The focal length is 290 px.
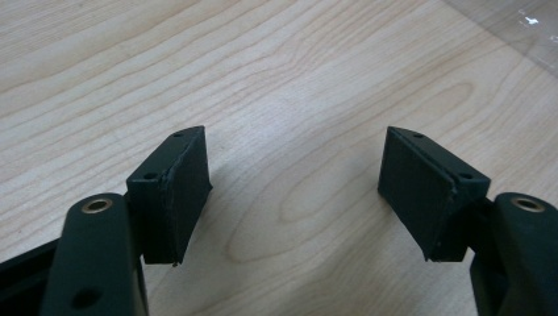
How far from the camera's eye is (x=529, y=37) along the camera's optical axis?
14.3 centimetres

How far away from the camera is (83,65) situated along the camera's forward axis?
13.0cm

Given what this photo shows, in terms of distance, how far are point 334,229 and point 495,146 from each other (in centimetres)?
7.8

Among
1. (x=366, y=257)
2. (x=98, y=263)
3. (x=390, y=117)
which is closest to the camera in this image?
(x=98, y=263)

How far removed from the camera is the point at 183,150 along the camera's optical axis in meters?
0.079

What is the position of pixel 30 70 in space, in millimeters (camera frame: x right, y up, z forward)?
(-112, 40, 128)

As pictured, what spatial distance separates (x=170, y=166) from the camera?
7.1 centimetres

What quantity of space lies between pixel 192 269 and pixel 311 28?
0.403 ft

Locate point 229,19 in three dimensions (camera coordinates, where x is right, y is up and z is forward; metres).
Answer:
(-0.025, 0.071, 0.146)

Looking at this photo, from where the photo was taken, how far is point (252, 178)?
109 mm

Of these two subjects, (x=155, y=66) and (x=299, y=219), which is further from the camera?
(x=155, y=66)

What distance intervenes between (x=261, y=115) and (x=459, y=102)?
3.51 inches

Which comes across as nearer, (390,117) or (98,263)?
(98,263)

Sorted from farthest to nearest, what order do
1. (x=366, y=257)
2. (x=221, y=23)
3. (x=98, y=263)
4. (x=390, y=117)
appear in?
(x=221, y=23) → (x=390, y=117) → (x=366, y=257) → (x=98, y=263)

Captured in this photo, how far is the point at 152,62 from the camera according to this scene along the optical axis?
132 millimetres

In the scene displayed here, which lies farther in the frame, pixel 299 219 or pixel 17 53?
pixel 17 53

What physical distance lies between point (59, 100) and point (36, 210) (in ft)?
0.158

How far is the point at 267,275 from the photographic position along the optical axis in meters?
0.095

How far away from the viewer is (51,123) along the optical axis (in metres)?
0.117

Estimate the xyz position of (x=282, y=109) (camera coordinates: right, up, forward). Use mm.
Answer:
(1, 21, 123)

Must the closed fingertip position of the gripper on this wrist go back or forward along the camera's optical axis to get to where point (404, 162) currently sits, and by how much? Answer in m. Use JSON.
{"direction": "back", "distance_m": 0.023}

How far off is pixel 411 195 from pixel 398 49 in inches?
3.52

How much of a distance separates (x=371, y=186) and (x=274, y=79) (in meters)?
0.063

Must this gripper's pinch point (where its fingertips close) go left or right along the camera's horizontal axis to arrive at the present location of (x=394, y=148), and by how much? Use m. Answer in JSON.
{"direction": "right", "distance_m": 0.032}

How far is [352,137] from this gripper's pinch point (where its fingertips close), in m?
0.028

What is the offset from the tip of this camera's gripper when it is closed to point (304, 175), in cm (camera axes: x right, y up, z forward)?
(0.5, -1.1, 0.3)

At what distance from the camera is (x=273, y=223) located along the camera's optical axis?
10.2cm
